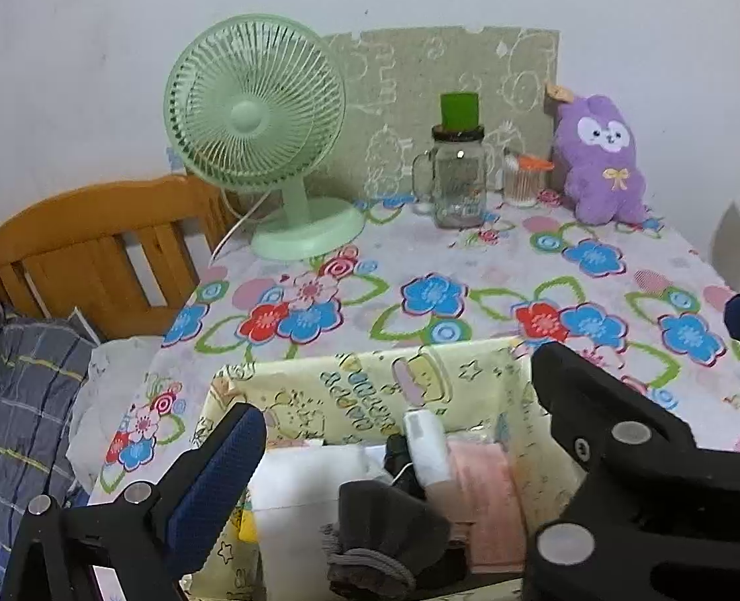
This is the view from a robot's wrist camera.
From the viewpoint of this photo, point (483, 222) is 56.2 centimeters away.
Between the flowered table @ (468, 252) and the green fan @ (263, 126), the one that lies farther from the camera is the flowered table.
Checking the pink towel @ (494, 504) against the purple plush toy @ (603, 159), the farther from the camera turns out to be the purple plush toy.
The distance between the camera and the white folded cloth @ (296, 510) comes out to 18.5 centimeters.
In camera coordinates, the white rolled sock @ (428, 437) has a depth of 23.3 centimeters.
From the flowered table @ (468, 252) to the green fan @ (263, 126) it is 29.5 centimeters.
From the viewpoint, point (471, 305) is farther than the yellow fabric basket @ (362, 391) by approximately 17.1 centimeters.
